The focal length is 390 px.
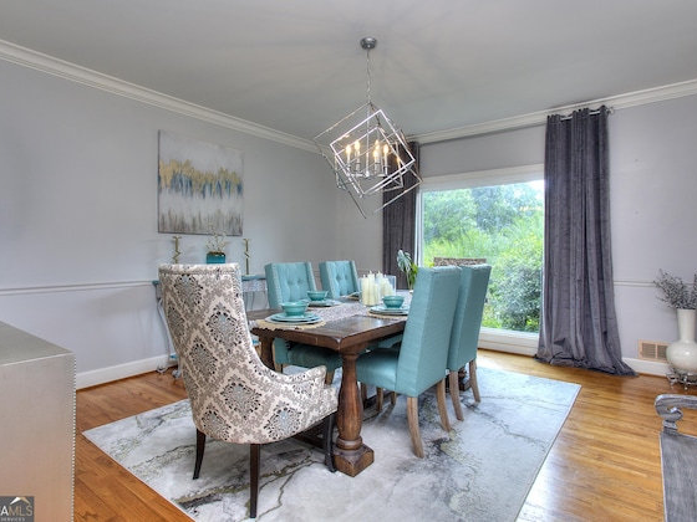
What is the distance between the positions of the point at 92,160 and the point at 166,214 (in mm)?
735

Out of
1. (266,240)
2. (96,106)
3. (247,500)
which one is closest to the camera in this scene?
(247,500)

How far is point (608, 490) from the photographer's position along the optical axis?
1861 mm

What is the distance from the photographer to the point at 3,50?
2.86 meters

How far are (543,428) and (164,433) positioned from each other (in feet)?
7.96

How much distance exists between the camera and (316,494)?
1843 mm

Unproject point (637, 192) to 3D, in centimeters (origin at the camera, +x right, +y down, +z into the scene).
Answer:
(276, -66, 368)

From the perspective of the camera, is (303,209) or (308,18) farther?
(303,209)

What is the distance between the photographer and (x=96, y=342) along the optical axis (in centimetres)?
338

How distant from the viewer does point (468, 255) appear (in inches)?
188

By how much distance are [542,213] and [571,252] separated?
1.88ft

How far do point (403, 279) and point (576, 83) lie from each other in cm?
278

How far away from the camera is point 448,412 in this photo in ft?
9.18

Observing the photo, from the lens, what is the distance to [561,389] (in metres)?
3.23

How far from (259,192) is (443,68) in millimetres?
2529

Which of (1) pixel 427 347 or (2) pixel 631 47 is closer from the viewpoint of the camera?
(1) pixel 427 347

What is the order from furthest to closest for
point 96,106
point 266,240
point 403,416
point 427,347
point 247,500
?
point 266,240 > point 96,106 > point 403,416 > point 427,347 > point 247,500

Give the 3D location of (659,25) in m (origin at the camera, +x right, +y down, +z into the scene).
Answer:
(2.05, -1.56, 2.54)

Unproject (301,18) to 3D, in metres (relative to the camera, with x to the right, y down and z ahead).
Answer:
(-0.30, -1.56, 2.51)

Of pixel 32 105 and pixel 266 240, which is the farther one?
pixel 266 240

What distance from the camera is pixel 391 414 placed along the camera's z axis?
277 centimetres

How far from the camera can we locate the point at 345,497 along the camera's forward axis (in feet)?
5.94

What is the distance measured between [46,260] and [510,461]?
3.58 metres
